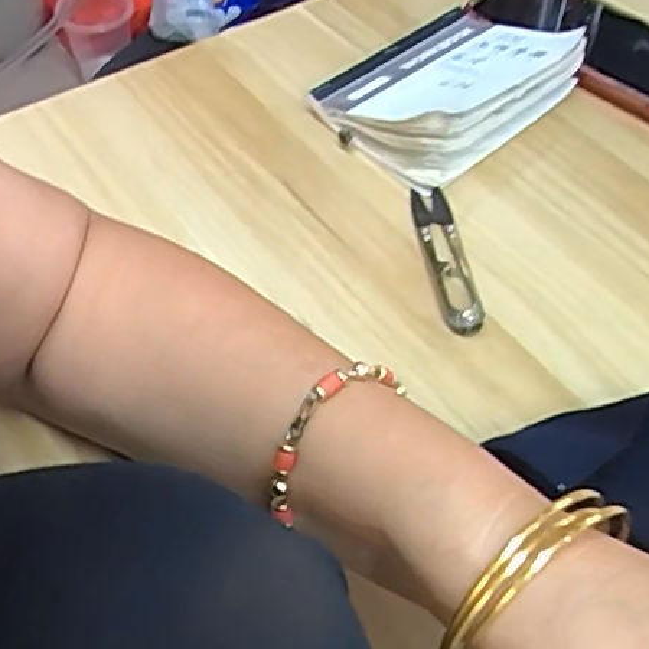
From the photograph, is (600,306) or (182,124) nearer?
(600,306)

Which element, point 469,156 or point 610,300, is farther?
point 469,156

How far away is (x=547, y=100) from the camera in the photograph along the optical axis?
0.466m

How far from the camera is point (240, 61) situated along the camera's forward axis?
0.498 meters

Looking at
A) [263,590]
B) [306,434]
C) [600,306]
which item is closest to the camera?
[263,590]

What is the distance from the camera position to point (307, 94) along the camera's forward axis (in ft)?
1.514

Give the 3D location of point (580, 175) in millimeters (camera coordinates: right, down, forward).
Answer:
(142, -83, 445)

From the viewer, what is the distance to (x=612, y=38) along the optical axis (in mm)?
508

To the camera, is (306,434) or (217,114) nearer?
(306,434)

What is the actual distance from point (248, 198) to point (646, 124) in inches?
9.42

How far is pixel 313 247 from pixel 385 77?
13.1cm

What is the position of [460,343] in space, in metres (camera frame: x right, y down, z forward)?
(0.064, 0.009, 0.377)

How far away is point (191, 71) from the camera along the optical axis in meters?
0.487

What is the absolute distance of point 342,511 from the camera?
22.4cm

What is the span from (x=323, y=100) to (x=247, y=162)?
0.058m

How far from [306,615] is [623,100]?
398 millimetres

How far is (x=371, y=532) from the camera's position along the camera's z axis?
0.215 metres

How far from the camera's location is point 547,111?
47.0 cm

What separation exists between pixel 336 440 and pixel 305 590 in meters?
0.053

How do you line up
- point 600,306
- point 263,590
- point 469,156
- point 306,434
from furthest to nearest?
1. point 469,156
2. point 600,306
3. point 306,434
4. point 263,590

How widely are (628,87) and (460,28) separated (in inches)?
4.16

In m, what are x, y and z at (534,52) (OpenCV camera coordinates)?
(0.121, -0.156, 0.460)

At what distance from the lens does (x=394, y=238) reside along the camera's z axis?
41.2 cm
